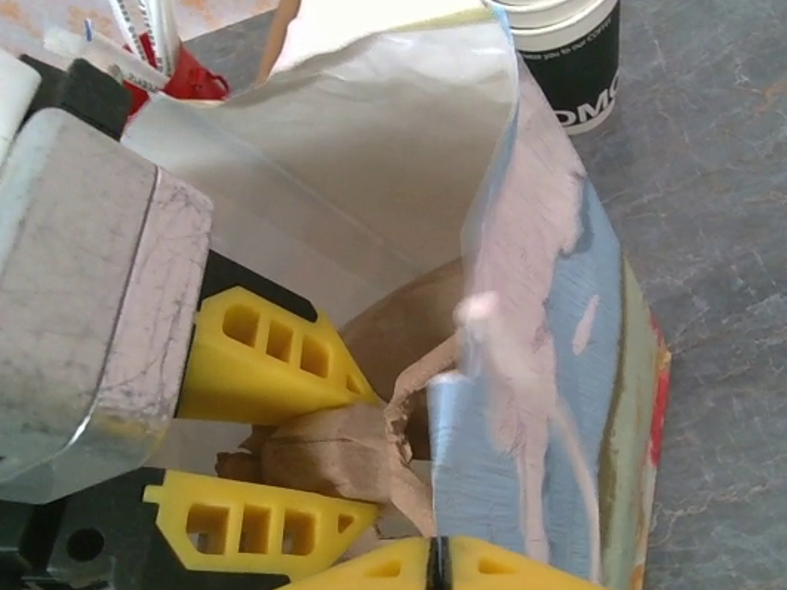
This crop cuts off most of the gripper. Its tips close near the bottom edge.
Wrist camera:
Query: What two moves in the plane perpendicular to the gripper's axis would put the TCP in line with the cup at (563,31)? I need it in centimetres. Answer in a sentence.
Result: To line the gripper up with the cup at (563,31) in its own frame, it should move 7 cm right and 9 cm up.
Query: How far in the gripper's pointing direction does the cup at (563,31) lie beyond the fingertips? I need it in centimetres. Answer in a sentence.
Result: In the gripper's forward direction, the gap from the tips to the cup at (563,31) measures 32 cm.
